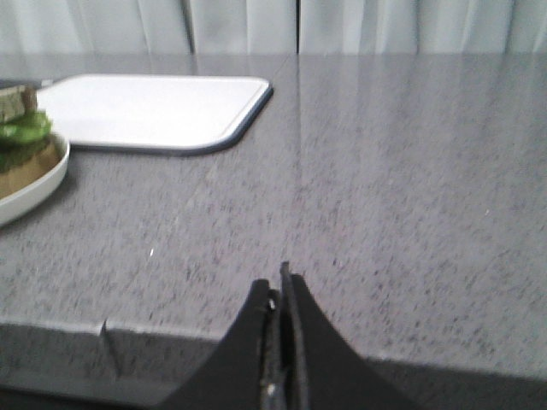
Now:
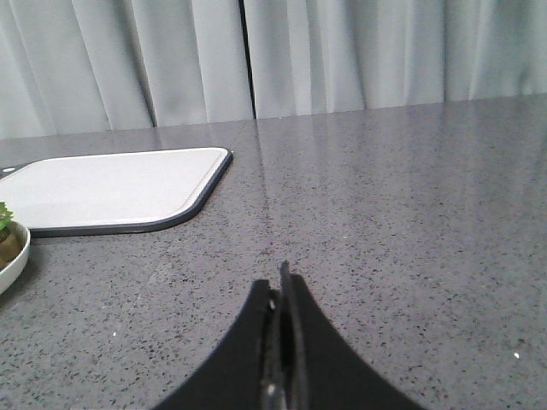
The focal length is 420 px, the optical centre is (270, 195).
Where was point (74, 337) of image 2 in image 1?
[112, 251]
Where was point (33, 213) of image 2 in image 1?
[73, 126]
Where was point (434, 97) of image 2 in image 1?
[495, 47]
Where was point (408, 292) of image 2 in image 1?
[456, 243]
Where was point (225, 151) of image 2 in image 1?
[265, 84]
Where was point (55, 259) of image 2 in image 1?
[94, 173]
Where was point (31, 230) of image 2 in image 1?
[70, 142]
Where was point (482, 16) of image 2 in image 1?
out of view
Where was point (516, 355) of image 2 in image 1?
out of view
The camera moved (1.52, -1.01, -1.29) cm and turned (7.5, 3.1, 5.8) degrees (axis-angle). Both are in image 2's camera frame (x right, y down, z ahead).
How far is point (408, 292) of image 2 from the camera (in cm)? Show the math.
In image 1: (456, 243)
Lens distortion: small
With the camera's turn undone = (456, 243) rotated by (-7.5, -3.1, -5.8) degrees = (440, 280)
Disparity in x = 440 - 408 = 32 px
Pixels from centre = 440 - 270 = 170 px
Depth = (focal length * move right - pixels from centre * move ahead) / disparity = (420 * 1.52 - 170 * (-1.29)) / 32 = (638.4 - (-219.3)) / 32 = 857.7 / 32 = 26.8 cm
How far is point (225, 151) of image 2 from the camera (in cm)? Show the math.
In image 1: (265, 84)
Lens distortion: small
With the camera's turn undone = (265, 84) rotated by (-7.5, -3.1, -5.8) degrees = (234, 143)
Disparity in x = 234 - 225 = 9 px, too small to triangulate
Estimated depth ~ 57.8 cm
